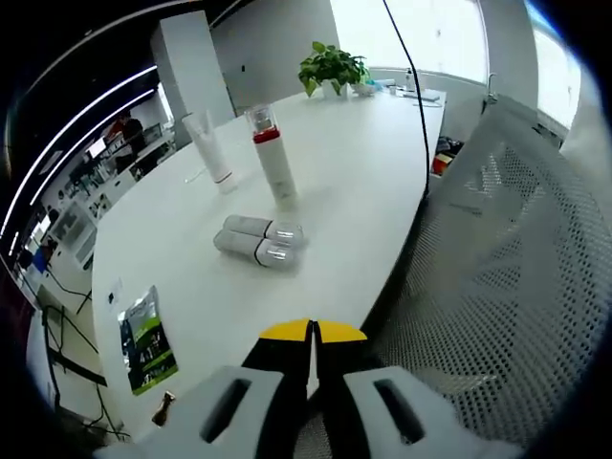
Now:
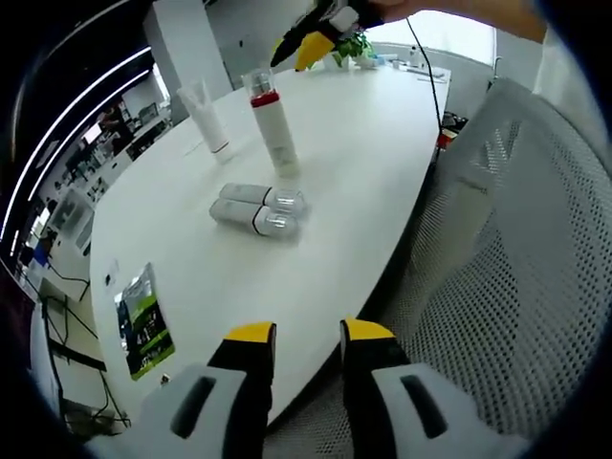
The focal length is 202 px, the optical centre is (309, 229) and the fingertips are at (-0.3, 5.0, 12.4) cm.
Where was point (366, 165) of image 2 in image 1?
[362, 197]
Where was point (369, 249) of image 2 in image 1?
[364, 277]
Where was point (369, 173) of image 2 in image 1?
[365, 205]
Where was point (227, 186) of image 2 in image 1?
[230, 218]
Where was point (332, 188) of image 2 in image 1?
[329, 221]
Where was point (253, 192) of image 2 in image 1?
[255, 225]
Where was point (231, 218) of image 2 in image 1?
[235, 249]
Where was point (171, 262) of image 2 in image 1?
[175, 287]
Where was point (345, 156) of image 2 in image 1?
[343, 186]
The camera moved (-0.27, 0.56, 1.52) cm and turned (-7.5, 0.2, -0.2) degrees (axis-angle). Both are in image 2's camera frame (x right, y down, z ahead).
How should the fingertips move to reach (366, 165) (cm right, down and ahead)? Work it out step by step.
In image 1: (362, 197)
Lens distortion: small
Corrected for the turn = (362, 197) rotated by (7.5, -0.2, 0.2) degrees = (363, 169)
Disparity in y = 169 − 165 = 4 px, too small to triangulate
Depth ≈ 28.1 cm
Right of the camera ≈ 8.5 cm
Down from the camera ≈ -9.5 cm
Offset = (right, down, depth) − fingertips = (8.5, -9.5, 28.1) − (-0.3, 5.0, 12.4) = (8.8, -14.5, 15.7) cm
Is that point where the fingertips would close? no
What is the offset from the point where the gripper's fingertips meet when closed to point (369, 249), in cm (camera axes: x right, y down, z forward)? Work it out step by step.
In image 1: (364, 277)
Lens distortion: small
Corrected for the turn = (364, 277) rotated by (7.5, -0.2, 0.2) degrees = (362, 250)
Disparity in x = 362 − 369 = -7 px, too small to triangulate
Depth ≈ 20.0 cm
Right of the camera ≈ 6.1 cm
Down from the camera ≈ 2.0 cm
Offset = (right, down, depth) − fingertips = (6.1, 2.0, 20.0) − (-0.3, 5.0, 12.4) = (6.4, -3.0, 7.6) cm
Is that point where the fingertips would close? no
